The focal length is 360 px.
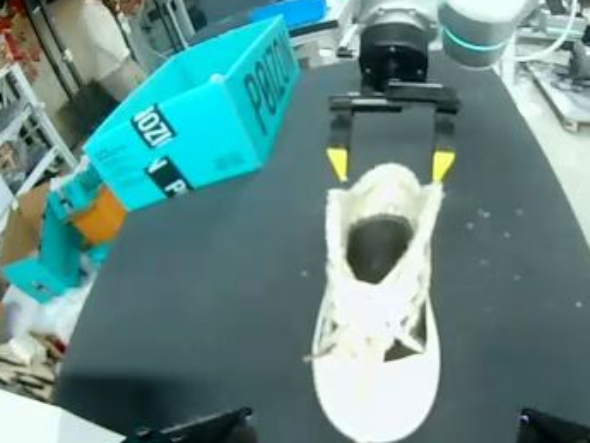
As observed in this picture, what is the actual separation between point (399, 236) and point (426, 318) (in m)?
0.07

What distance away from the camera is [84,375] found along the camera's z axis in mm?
397

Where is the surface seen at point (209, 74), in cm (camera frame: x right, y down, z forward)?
(-22.8, -36.8, 84.0)

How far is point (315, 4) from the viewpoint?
4.498 feet

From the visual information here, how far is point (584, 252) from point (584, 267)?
0.02 metres

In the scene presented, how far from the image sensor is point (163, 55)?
349.9 cm

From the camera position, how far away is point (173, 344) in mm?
372

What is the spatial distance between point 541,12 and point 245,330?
3346 millimetres

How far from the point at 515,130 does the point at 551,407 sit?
382mm

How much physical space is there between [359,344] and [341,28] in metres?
1.42

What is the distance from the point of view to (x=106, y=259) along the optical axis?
557 millimetres

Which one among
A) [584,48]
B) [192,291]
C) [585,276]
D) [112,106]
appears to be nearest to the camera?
[585,276]

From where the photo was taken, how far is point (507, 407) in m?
0.21

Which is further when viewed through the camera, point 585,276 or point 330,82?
point 330,82

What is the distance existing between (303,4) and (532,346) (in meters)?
1.57

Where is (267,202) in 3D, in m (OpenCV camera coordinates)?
(-0.037, -0.025, 0.480)

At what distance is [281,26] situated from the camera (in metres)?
0.70

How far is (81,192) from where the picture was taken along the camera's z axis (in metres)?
1.44

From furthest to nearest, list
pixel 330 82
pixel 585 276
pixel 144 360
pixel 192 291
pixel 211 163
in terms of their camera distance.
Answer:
pixel 330 82, pixel 211 163, pixel 192 291, pixel 144 360, pixel 585 276

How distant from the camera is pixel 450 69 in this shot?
625mm

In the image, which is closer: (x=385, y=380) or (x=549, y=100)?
(x=385, y=380)

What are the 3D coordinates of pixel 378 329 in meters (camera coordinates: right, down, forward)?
(0.053, 0.069, 0.220)

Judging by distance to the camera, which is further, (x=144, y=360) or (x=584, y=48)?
(x=584, y=48)
